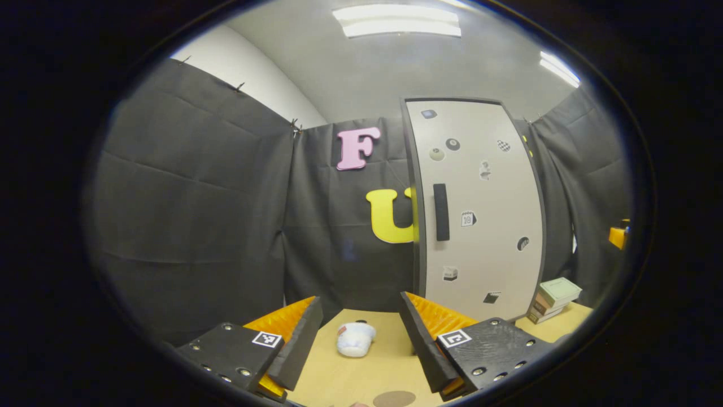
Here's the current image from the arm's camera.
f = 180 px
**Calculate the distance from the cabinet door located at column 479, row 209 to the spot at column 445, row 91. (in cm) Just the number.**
297.7

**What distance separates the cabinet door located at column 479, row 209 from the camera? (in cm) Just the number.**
37.8

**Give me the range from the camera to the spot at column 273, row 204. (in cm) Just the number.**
106.5

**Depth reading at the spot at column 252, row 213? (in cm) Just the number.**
89.9

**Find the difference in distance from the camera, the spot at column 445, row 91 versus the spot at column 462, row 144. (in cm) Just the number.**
173.1

